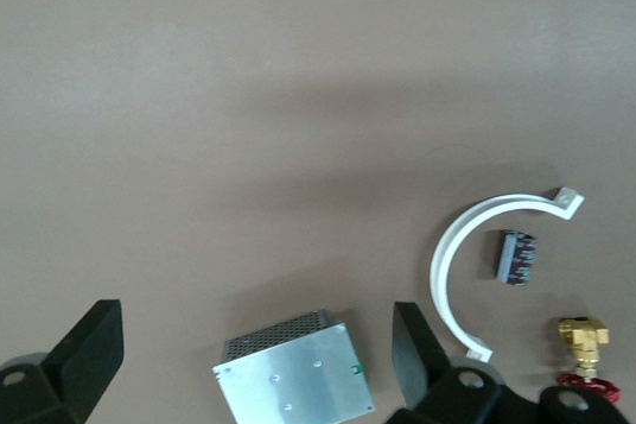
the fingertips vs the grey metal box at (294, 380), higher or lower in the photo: higher
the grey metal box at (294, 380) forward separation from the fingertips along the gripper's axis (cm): 25.2
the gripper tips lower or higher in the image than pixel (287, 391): higher
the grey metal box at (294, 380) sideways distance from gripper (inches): 0.7 right
